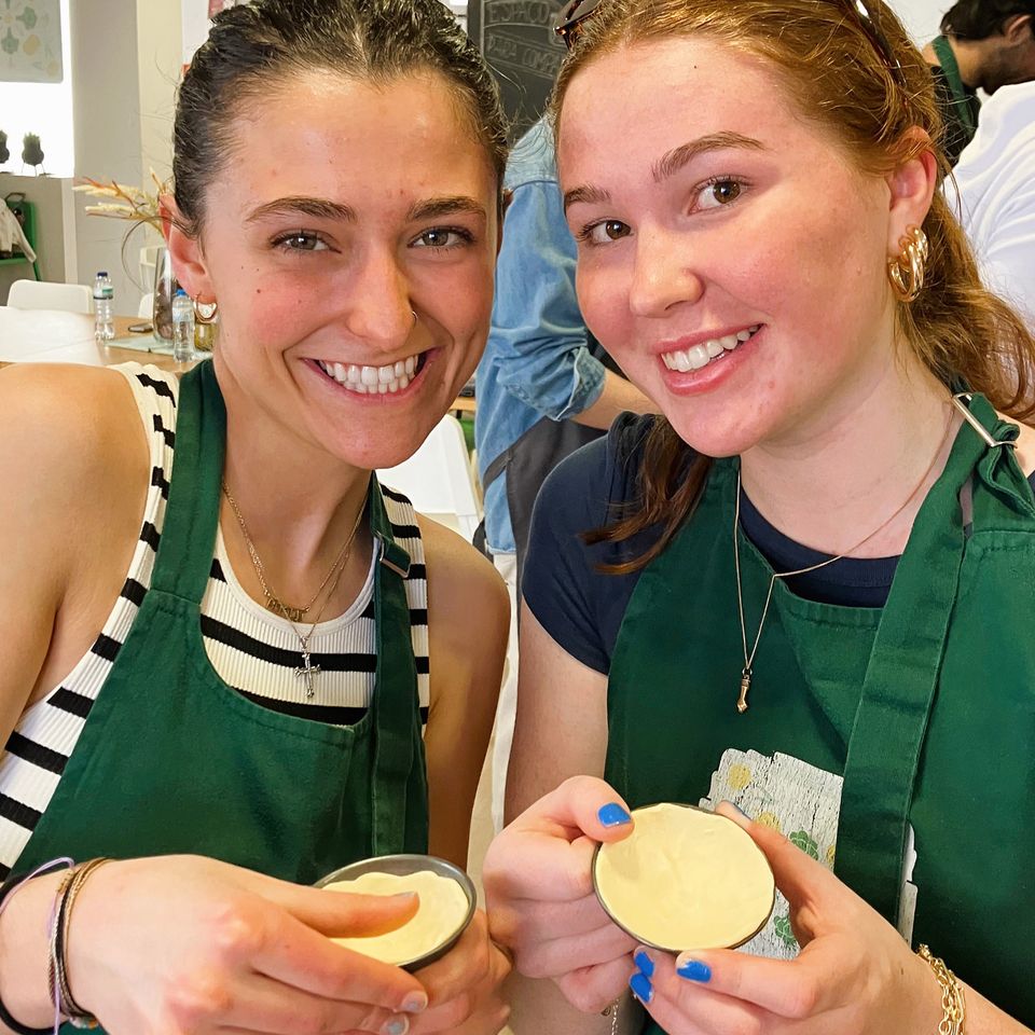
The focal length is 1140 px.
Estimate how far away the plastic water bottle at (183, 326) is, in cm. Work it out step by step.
Opposite edges: (181, 288), (184, 364)
True span: about 28.3 cm
Apparent span = sqrt((184 - 181)^2 + (364 - 288)^2) = 76 px
Depth = focal length * true span / apparent span = 1140 * 28.3 / 76 = 424.5 cm
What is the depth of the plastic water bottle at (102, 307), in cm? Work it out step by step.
Opposite edges: (102, 271), (105, 343)
True span: about 29.7 cm
Apparent span = sqrt((105 - 102)^2 + (343 - 271)^2) = 72 px
Depth = focal length * true span / apparent span = 1140 * 29.7 / 72 = 470.2 cm
